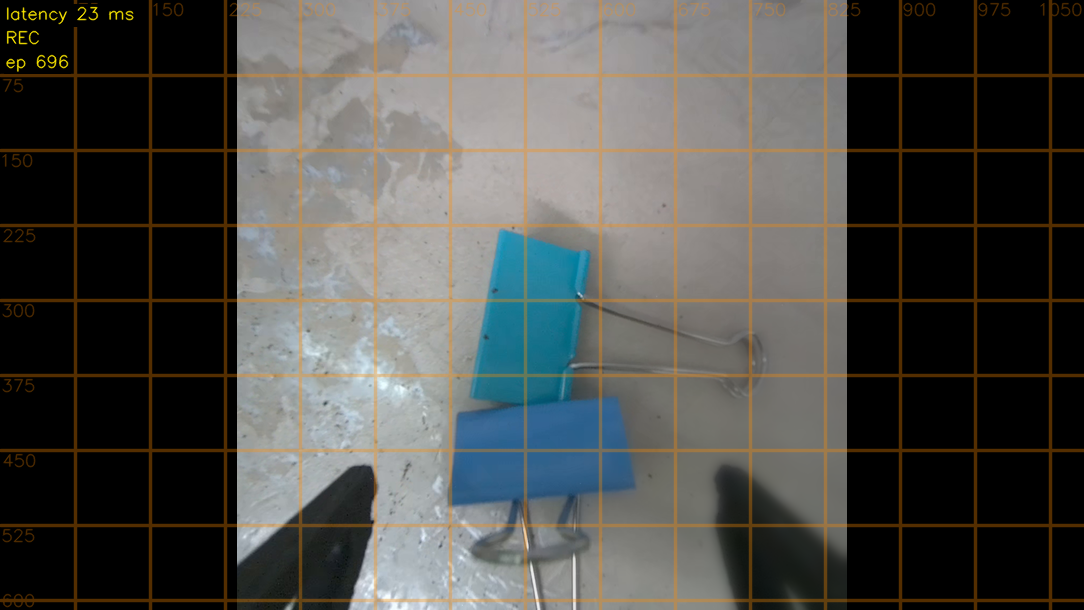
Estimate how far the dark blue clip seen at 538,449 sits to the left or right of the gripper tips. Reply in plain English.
Centering the tool tip on the dark blue clip seen at 538,449 calls for a sideways translation of 0.2 cm left.
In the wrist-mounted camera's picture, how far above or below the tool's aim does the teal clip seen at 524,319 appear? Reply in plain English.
In the wrist camera image, the vertical offset of the teal clip seen at 524,319 from the gripper's pointing line is 2.7 cm up.
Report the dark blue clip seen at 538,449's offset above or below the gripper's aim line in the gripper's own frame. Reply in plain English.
In tool coordinates, the vertical delta from the gripper's pointing axis to the dark blue clip seen at 538,449 is 0.1 cm up.
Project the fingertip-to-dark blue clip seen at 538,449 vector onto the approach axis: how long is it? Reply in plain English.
Along the tool axis, the dark blue clip seen at 538,449 sits beyond the tool tip by 1.2 cm.
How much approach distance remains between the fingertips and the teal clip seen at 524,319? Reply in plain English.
Along where the gripper points, the separation between its tips and the teal clip seen at 524,319 is 3.7 cm.
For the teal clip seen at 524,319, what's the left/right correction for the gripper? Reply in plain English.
Seen from the wrist camera, the teal clip seen at 524,319 is offset from the fingertips by 0.7 cm left.
